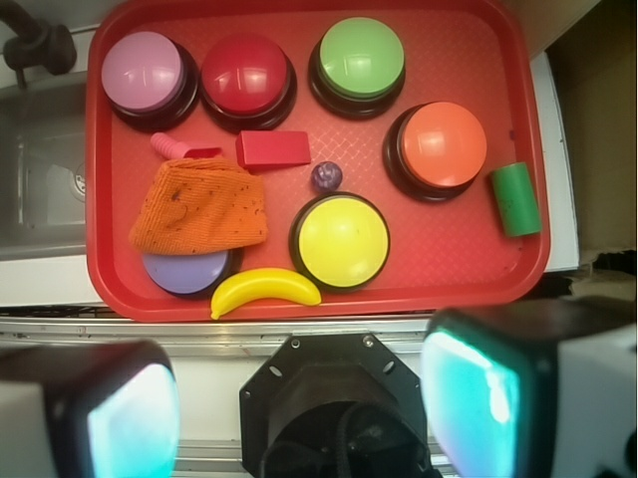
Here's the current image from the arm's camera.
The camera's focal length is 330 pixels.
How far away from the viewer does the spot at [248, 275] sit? Roughly 27.8 cm from the viewpoint.
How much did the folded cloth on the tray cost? I can't tell its price from the photo.
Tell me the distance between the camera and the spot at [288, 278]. The camera is 27.7 cm from the spot at [288, 278].
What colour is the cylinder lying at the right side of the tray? Green
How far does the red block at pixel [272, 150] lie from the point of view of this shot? About 27.8 cm from the camera.
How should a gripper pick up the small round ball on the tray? Close the fingers gently around both sides of it so it doesn't roll away.
